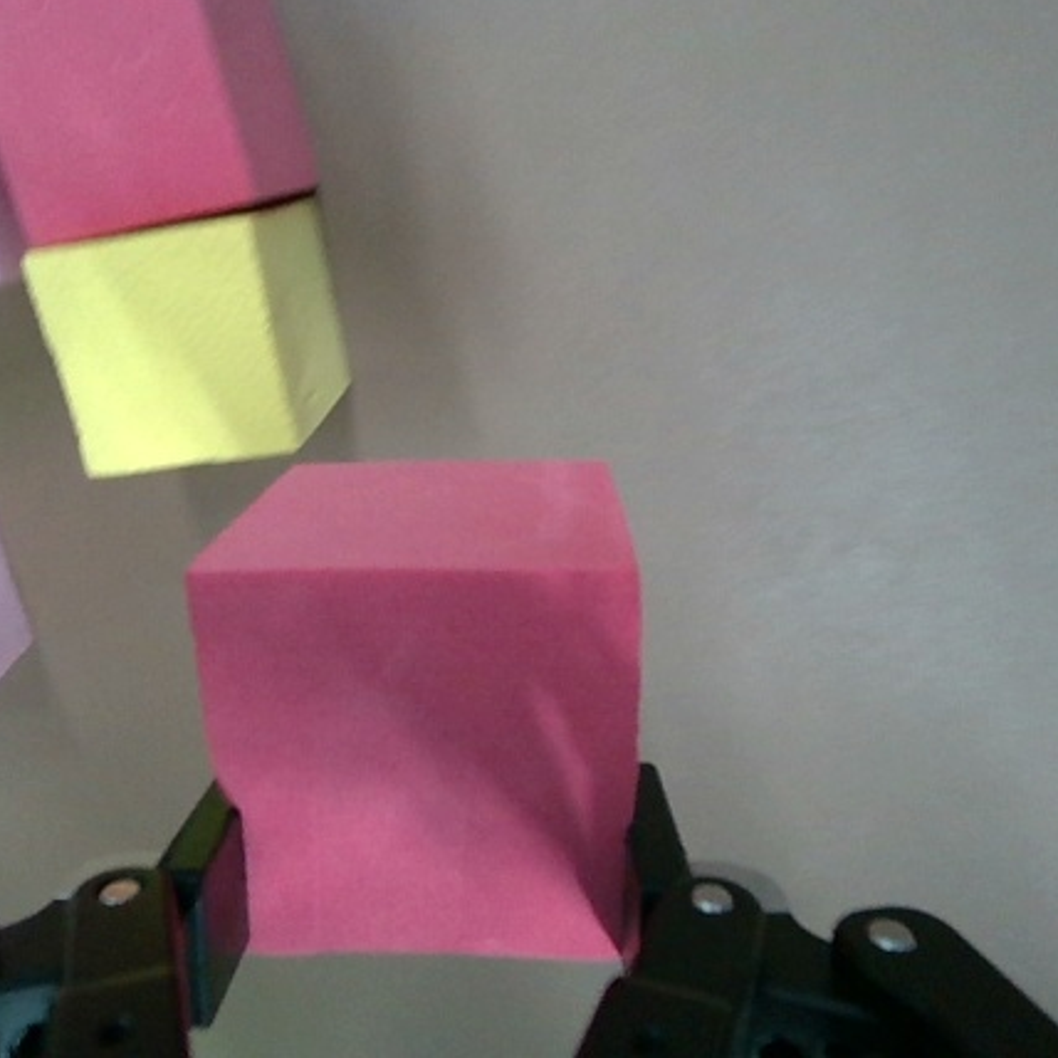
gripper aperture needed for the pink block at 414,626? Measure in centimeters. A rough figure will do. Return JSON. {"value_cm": 6}
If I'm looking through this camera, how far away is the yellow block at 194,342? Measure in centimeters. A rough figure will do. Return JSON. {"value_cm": 24}
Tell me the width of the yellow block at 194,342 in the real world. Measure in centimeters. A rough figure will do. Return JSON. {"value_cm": 8}
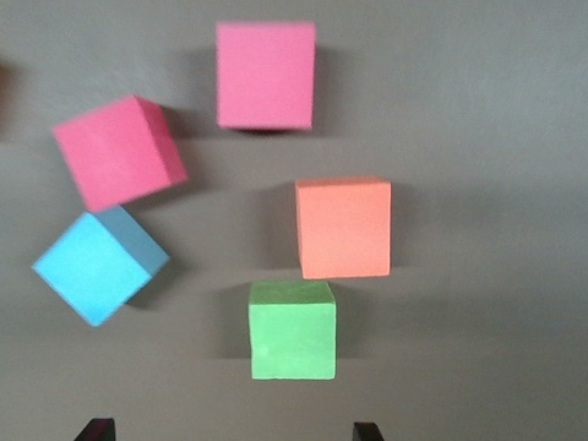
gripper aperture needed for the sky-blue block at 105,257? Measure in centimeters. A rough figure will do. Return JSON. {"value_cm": 8}
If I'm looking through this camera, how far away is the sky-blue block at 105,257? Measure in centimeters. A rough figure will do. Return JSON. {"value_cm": 33}
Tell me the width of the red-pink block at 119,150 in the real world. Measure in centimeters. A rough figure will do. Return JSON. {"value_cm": 7}
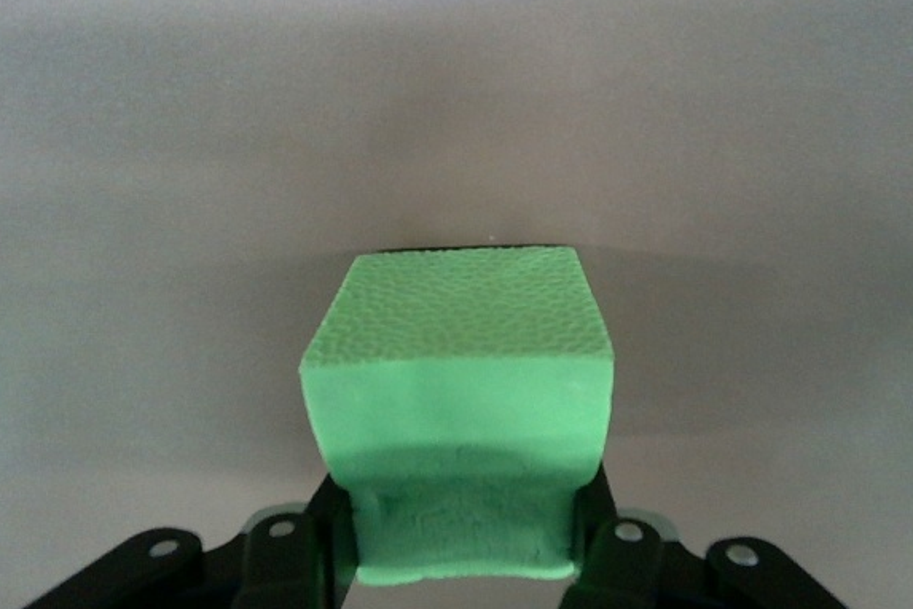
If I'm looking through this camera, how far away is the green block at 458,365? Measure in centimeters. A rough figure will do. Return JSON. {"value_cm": 12}
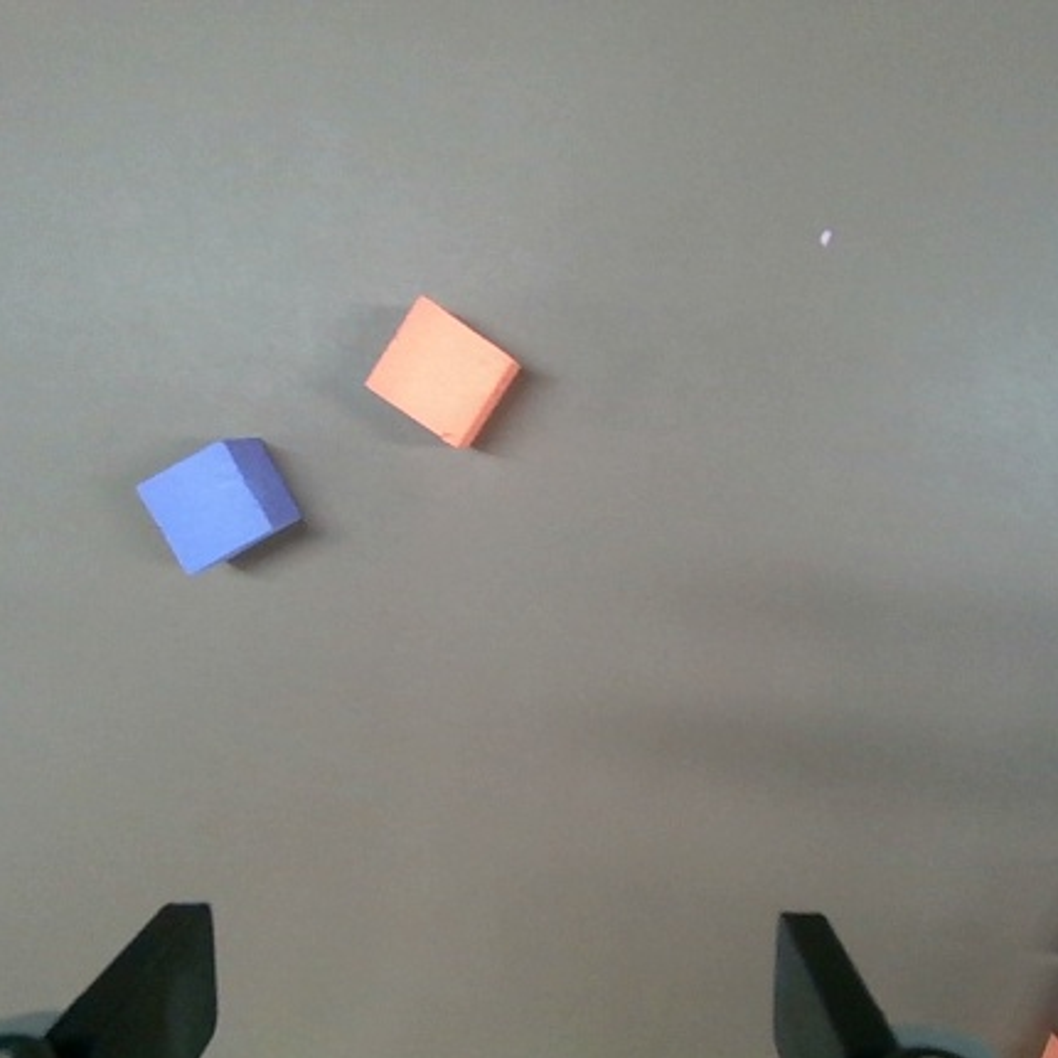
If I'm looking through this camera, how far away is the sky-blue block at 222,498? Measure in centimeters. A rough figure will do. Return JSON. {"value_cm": 55}
